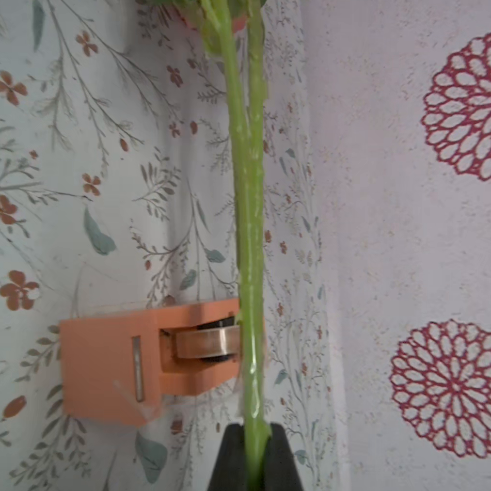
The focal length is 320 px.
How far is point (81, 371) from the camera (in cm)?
15.5
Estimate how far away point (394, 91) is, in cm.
53.1
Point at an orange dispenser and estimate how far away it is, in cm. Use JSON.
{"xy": [134, 357], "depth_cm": 13.8}
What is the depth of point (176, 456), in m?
0.22
